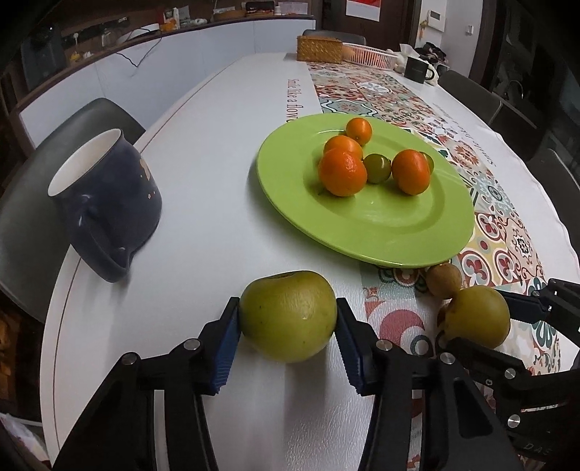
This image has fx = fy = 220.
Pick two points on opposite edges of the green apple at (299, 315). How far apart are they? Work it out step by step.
True size ≈ 4.4 cm
Edges: (240, 324), (336, 310)
Apparent size = √((336 − 240)² + (324 − 310)²) = 97 px
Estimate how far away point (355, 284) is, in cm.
14.4
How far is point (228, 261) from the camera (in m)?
0.154
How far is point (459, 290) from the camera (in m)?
0.114
